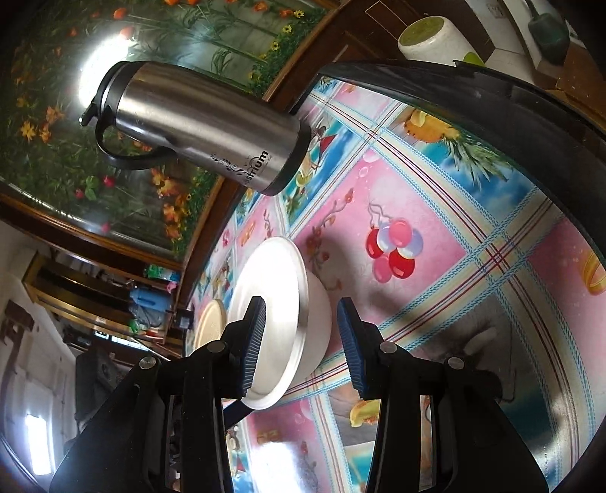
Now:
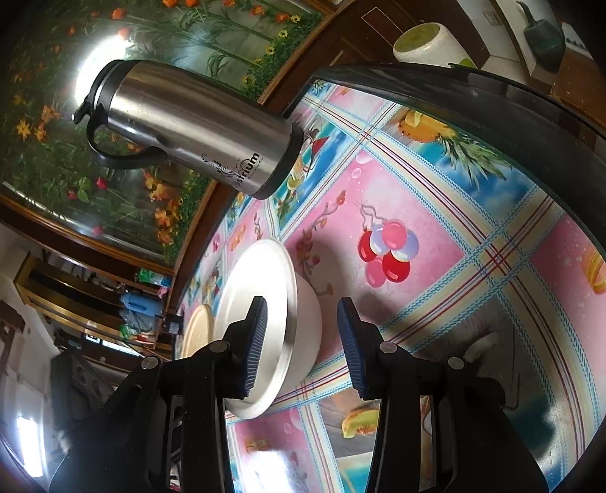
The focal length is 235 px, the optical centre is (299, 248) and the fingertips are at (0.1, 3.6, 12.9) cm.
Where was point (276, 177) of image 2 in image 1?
[285, 174]
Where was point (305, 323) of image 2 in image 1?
[314, 317]
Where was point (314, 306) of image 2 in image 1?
[323, 300]
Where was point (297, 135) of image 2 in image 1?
[304, 133]
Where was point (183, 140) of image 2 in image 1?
[193, 140]
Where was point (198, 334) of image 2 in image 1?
[210, 328]
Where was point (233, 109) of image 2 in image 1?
[240, 108]
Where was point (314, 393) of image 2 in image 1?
[323, 384]
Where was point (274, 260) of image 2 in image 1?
[285, 257]
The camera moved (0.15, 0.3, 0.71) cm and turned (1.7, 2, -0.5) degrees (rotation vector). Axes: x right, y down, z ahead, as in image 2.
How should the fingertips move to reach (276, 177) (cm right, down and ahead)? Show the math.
In image 1: (285, 174)
Lens distortion: small
Corrected for the turn = (285, 174) rotated by (-1.7, -2, 0.5) degrees = (278, 181)
Disparity in y = 181 - 177 = 4 px, too small to triangulate
Depth by eye ≈ 29.0 cm
Right of the camera ≈ -3.0 cm
Down from the camera ≈ -9.1 cm
From the fingertips = (right, down, depth) - fingertips = (-3.0, -9.1, 29.0) - (0.1, 3.6, 12.9) = (-3.1, -12.7, 16.1) cm
Between the fingers? no
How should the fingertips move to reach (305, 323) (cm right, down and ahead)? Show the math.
In image 1: (314, 317)
Lens distortion: small
Corrected for the turn = (314, 317) rotated by (-1.7, -2, 0.5) degrees = (305, 325)
Disparity in y = 325 - 323 = 2 px, too small to triangulate
Depth by eye ≈ 13.6 cm
Right of the camera ≈ 0.3 cm
Down from the camera ≈ 4.6 cm
From the fingertips = (right, down, depth) - fingertips = (0.3, 4.6, 13.6) - (0.1, 3.6, 12.9) = (0.2, 1.0, 0.7) cm
Between the fingers? maybe
